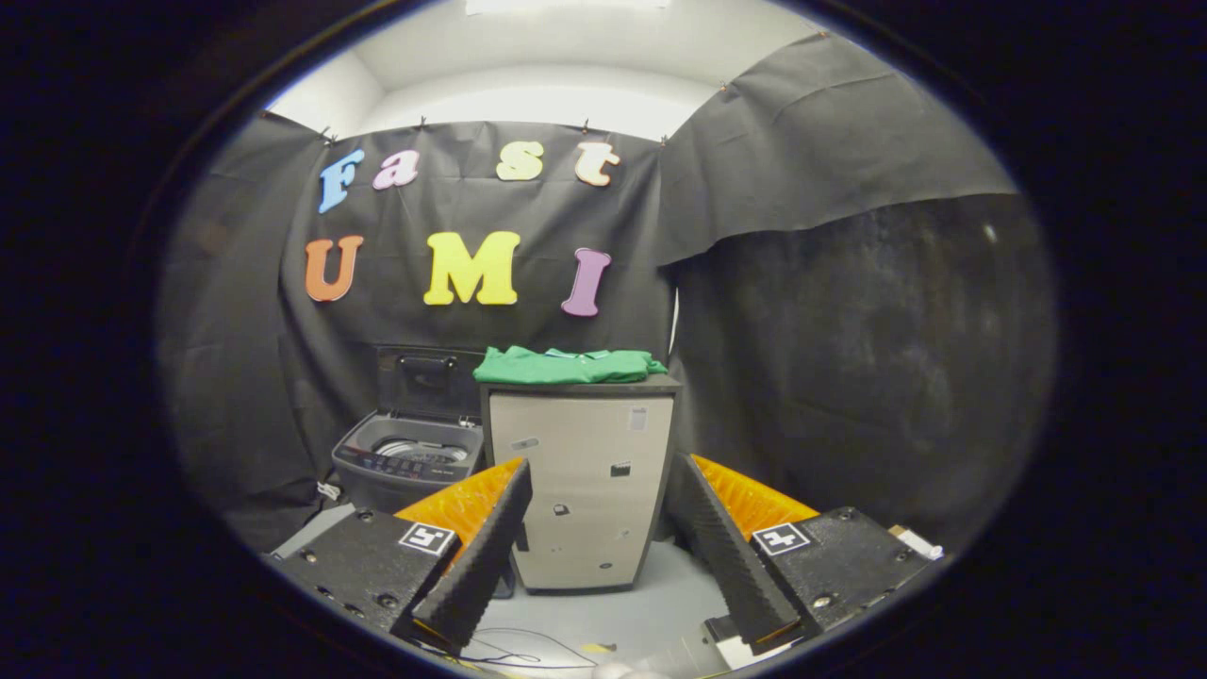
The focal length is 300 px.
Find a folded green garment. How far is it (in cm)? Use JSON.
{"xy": [566, 365], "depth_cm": 58.1}
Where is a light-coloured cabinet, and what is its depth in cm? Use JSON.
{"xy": [588, 491], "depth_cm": 54.8}
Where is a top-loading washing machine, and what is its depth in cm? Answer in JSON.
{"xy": [408, 463], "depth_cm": 52.0}
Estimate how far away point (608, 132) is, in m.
1.09
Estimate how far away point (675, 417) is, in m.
0.56
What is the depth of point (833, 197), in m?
0.42
